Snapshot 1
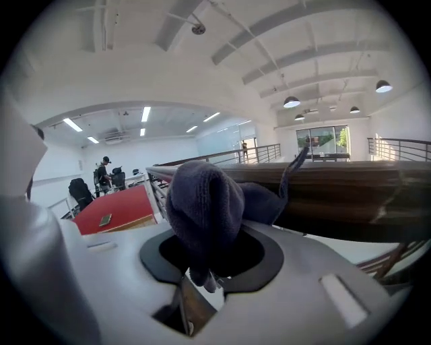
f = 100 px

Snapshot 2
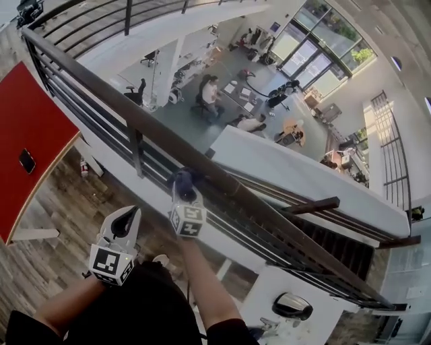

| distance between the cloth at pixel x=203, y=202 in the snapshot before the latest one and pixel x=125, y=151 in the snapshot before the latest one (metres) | 7.33 |
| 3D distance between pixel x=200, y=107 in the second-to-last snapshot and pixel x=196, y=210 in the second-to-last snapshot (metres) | 2.42 |
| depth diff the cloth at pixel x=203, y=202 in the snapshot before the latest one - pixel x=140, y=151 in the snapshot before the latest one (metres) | -5.37 |
